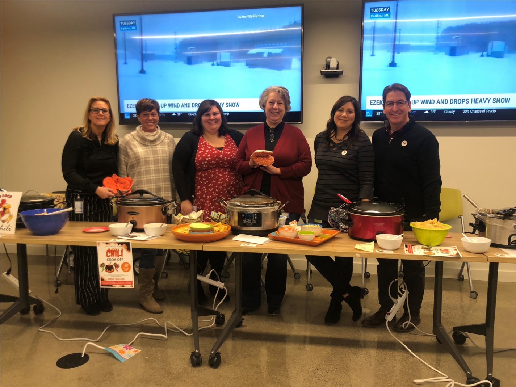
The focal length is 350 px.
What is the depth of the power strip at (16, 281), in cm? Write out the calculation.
Edges: (4, 272), (29, 293)
Actual span: about 23.7 cm
Span in pixels = sqrt((29 - 4)^2 + (293 - 272)^2) = 33 px
Distance = focal length * actual span / span in pixels = 350 * 23.7 / 33 = 251.4 cm
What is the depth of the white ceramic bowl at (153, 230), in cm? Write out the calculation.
Edges: (143, 229), (166, 229)
Actual span: about 13.2 cm
Span in pixels = 166 - 143 = 23 px
Distance = focal length * actual span / span in pixels = 350 * 13.2 / 23 = 200.9 cm
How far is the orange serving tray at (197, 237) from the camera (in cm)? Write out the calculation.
Edges: (172, 232), (230, 231)
Actual span: about 32.1 cm
Span in pixels = sqrt((230 - 172)^2 + (232 - 231)^2) = 58 px
Distance = focal length * actual span / span in pixels = 350 * 32.1 / 58 = 193.7 cm
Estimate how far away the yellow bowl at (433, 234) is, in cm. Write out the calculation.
Edges: (411, 227), (451, 227)
Actual span: about 20.7 cm
Span in pixels = 451 - 411 = 40 px
Distance = focal length * actual span / span in pixels = 350 * 20.7 / 40 = 181.1 cm
